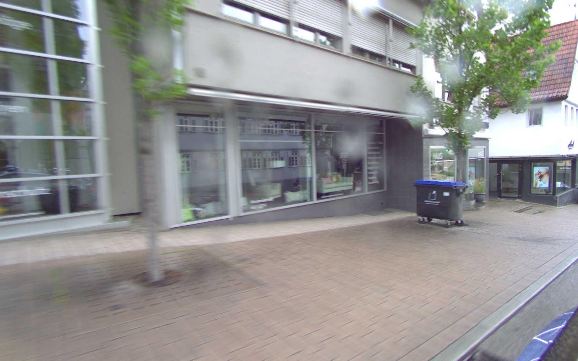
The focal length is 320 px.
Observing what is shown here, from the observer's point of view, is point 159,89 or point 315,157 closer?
point 159,89

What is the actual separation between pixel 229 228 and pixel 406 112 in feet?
23.8

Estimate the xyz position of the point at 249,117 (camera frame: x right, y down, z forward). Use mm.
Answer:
(-1035, -1577, 8259)

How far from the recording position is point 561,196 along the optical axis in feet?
56.5

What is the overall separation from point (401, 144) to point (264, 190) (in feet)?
20.4

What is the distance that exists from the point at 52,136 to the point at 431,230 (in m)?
8.76

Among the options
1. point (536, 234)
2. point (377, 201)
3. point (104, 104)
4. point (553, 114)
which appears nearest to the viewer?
point (104, 104)

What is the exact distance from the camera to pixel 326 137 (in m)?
11.7

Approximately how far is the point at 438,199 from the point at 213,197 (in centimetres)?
638

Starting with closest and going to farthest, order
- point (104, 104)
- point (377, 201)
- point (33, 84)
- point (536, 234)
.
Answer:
point (33, 84) → point (104, 104) → point (536, 234) → point (377, 201)

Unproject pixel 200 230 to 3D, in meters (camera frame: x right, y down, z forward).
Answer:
(-1.95, 1.06, 7.03)

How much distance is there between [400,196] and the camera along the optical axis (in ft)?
40.9

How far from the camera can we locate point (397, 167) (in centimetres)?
1243

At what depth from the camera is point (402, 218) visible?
10.3 meters

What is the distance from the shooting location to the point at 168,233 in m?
6.46

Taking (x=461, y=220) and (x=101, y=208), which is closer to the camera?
(x=101, y=208)

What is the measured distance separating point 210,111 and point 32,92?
358cm

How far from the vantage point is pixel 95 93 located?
629 cm

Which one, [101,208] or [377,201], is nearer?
[101,208]

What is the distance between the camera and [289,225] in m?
8.11

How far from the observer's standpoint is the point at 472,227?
9.07 metres

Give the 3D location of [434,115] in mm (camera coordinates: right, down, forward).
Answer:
(4913, -2124, 10730)

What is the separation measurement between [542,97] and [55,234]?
2202 centimetres
